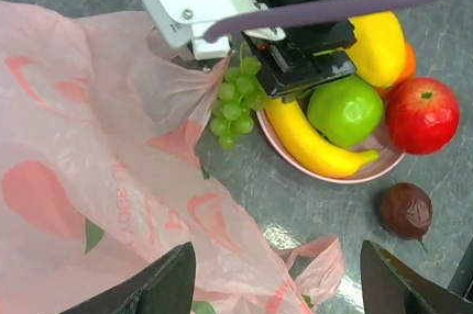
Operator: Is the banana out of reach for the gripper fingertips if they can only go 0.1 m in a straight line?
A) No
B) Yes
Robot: B) Yes
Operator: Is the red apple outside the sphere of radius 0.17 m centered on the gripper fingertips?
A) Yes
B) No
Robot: A) Yes
